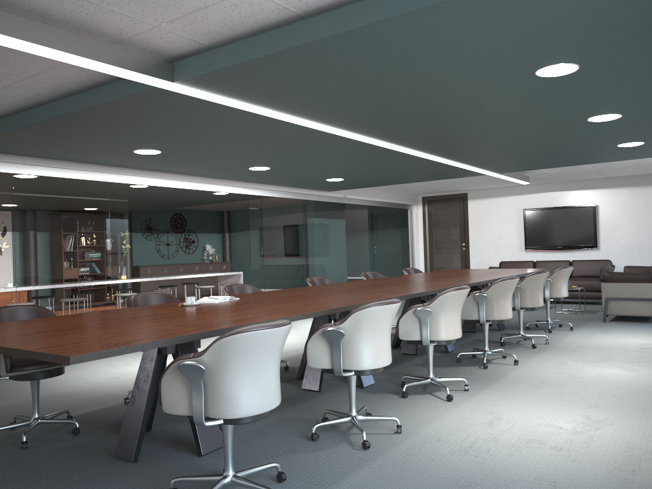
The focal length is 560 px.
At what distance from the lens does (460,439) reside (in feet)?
10.00

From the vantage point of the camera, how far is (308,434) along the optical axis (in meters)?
3.20

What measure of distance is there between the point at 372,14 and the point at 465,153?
3.79 meters

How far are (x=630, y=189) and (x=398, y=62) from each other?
8674 mm

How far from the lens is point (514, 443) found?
2.95 meters

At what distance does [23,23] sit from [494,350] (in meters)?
4.29

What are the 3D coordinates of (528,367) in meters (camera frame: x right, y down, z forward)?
(1.70, 1.03, 4.74)

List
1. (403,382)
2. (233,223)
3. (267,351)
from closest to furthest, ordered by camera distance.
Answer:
(267,351)
(403,382)
(233,223)

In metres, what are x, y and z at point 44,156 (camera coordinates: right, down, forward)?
(-2.71, -0.85, 5.42)

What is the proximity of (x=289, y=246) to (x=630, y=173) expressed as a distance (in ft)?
19.8

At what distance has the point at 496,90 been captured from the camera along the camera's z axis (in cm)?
364

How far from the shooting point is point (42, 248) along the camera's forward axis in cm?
563

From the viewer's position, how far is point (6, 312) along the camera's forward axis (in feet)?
11.3

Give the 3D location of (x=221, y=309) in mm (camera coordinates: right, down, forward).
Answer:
(-622, 390, 3374)

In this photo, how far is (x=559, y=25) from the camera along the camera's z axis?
2.58 m

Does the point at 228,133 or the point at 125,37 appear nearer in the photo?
the point at 125,37

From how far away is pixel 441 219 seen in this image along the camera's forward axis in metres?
12.2

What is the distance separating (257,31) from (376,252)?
8.32 metres

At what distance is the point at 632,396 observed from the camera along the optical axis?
3.75 m

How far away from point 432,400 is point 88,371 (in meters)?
3.21

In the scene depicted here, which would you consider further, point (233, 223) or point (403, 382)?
point (233, 223)

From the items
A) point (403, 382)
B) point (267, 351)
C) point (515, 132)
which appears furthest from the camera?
point (515, 132)

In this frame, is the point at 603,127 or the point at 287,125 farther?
the point at 603,127
